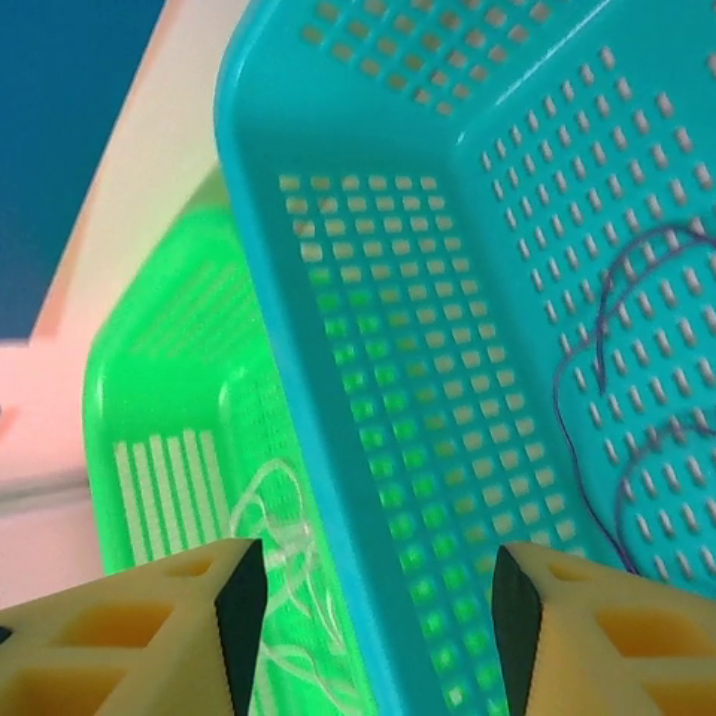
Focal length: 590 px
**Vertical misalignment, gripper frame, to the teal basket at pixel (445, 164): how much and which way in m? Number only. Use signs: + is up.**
0.031

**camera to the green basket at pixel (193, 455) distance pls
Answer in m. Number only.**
0.428

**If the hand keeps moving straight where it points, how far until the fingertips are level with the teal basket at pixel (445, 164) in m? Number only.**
0.208

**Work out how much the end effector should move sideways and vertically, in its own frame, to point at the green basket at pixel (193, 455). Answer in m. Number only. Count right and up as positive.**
[-0.135, -0.184]

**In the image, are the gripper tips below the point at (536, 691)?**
no

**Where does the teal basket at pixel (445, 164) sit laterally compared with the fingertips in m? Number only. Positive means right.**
0.030

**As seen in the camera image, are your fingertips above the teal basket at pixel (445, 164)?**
no

